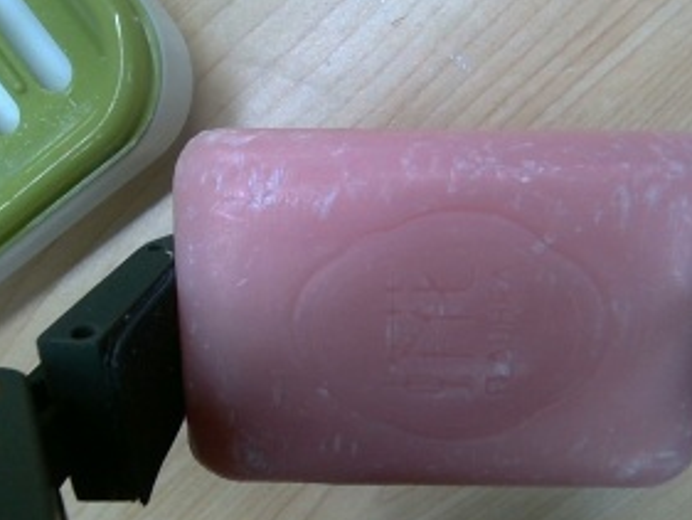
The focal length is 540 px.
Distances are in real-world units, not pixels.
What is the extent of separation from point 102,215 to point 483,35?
11.1 cm

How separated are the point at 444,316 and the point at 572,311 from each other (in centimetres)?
1.6

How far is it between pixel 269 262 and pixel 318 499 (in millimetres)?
112

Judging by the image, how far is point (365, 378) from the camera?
70 millimetres

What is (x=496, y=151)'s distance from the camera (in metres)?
0.066

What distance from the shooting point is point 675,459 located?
7.1 cm

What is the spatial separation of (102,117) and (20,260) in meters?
0.049

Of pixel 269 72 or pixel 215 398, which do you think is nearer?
pixel 215 398

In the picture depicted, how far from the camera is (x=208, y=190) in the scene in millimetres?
68

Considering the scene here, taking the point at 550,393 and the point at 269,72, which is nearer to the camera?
the point at 550,393

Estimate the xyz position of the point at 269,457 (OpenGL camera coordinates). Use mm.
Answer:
(-10, -27, -74)

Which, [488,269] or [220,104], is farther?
[220,104]

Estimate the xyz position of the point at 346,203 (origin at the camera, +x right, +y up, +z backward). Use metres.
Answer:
(0.000, 0.007, -0.066)

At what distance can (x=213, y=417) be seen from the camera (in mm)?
74

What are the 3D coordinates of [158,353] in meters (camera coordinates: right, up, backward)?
(-0.025, -0.013, -0.073)

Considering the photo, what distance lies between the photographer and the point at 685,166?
64 mm

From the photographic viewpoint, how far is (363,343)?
0.227 feet

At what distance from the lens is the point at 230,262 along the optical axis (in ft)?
0.225

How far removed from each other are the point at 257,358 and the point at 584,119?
10.7 cm

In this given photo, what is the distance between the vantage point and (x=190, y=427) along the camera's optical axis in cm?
7.7

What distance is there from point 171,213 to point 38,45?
0.051m
